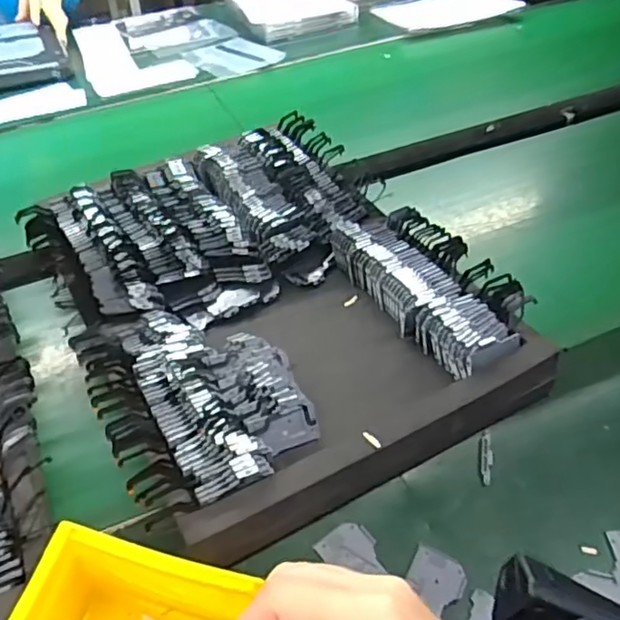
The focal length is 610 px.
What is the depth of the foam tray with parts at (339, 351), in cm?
50.1
